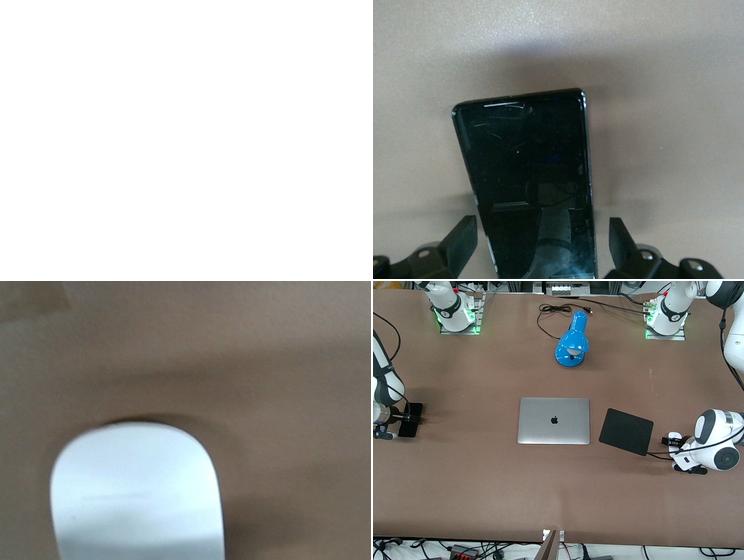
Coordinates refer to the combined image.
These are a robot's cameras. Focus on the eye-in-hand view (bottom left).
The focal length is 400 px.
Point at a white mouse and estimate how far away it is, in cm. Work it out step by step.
Pixel: (139, 534)
Edges: (58, 546), (223, 527)
Apparent size = √((223 − 58)² + (546 − 527)²) = 166 px
Physical size ≈ 5.9 cm
Distance = focal length × physical size ÷ apparent size = 400 × 5.9 ÷ 166 = 14.2 cm
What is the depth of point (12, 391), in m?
0.132
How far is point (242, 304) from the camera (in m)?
0.121
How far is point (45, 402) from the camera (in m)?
0.135
